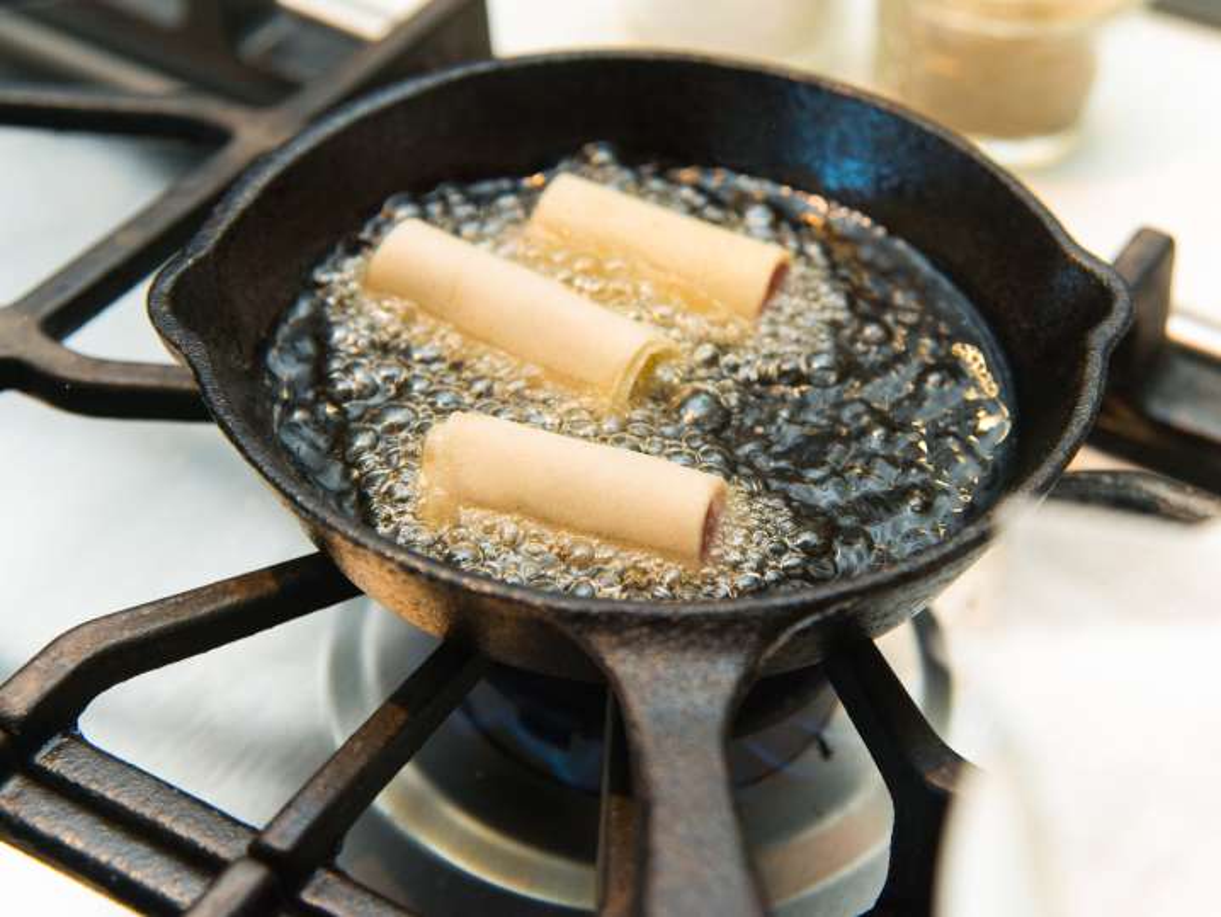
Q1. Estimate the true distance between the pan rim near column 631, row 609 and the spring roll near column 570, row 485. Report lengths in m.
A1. 0.067

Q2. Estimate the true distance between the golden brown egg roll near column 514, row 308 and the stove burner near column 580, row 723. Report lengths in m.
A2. 0.101

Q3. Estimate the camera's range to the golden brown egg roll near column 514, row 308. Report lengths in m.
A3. 0.466

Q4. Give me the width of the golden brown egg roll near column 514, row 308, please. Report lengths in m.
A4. 0.020

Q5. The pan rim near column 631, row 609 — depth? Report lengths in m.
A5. 0.359

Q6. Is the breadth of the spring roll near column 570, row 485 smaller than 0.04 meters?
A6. yes

